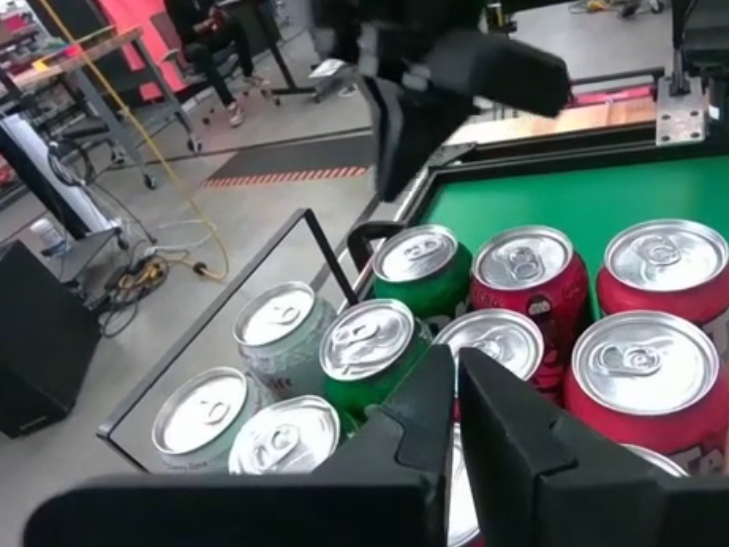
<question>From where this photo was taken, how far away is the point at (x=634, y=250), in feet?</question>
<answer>About 0.8 feet.</answer>
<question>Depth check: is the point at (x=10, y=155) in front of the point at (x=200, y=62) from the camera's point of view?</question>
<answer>Yes.</answer>
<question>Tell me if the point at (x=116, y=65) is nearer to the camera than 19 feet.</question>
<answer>Yes.</answer>
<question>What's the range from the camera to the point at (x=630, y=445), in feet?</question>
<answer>About 0.6 feet.</answer>
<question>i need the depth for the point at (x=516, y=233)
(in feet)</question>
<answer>About 0.9 feet.</answer>
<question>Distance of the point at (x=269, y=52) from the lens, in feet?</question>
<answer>About 15.2 feet.</answer>
